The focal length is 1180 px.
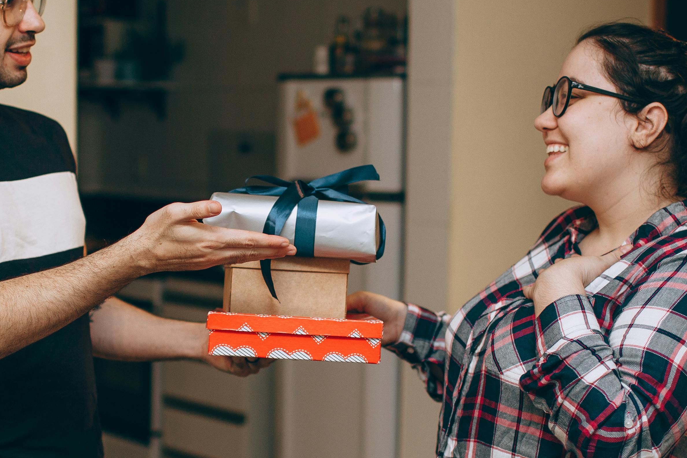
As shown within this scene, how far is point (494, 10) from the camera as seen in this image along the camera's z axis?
3611 millimetres

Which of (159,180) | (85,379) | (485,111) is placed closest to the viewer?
(85,379)

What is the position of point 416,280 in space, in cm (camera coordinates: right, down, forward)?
(22, 16, 365)

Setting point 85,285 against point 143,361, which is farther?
point 143,361

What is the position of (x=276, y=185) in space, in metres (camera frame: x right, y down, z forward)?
(-0.08, -0.06, 1.48)

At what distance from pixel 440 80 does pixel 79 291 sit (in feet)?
7.60

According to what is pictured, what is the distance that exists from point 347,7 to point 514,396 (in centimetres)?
359

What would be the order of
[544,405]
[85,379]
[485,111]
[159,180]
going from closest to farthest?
[544,405]
[85,379]
[485,111]
[159,180]

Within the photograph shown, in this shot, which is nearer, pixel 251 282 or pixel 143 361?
pixel 251 282

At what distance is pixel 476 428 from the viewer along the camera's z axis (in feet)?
4.70

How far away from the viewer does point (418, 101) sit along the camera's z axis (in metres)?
3.62

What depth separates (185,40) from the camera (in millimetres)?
5617

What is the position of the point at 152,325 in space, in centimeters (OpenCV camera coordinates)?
(-30, 15, 183)

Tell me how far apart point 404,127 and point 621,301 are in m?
2.31

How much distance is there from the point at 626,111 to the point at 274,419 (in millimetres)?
3012

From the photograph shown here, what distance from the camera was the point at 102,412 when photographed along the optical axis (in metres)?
4.82

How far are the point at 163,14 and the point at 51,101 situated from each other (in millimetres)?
3086

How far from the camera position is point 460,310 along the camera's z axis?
64.4 inches

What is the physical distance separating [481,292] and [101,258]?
67 centimetres

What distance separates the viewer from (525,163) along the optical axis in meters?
3.75

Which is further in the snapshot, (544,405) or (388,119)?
(388,119)

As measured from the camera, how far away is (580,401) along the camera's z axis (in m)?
1.27

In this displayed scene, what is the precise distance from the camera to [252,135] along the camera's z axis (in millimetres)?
5211
